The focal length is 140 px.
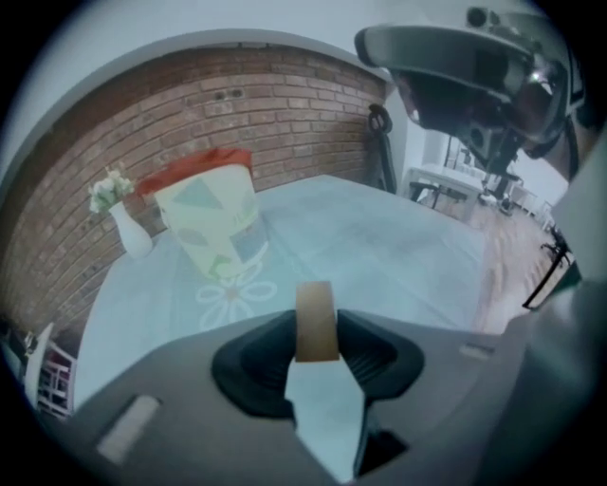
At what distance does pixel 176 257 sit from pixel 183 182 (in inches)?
11.95

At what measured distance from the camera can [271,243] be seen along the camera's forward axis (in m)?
0.331

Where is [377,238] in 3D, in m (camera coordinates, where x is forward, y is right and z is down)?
(0.308, 0.153, -0.005)

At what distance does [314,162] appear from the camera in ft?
2.445

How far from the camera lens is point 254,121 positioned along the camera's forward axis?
19.05 inches

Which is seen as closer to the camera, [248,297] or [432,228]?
[248,297]

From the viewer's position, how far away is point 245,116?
0.453 metres

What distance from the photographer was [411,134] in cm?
79.6

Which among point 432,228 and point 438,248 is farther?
point 432,228

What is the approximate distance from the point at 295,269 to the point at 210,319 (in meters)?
0.173

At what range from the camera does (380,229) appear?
0.335 m

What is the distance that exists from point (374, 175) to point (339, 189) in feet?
2.403

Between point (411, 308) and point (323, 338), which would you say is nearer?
point (323, 338)

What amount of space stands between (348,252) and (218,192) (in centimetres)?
25.3

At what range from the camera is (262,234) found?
29.6cm

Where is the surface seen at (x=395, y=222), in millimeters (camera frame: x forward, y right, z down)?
(352, 230, -49)

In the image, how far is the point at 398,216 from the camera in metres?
0.373

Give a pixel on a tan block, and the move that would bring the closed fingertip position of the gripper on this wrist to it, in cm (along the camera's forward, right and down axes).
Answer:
[314, 307], offset (-0.5, -0.4, -0.2)
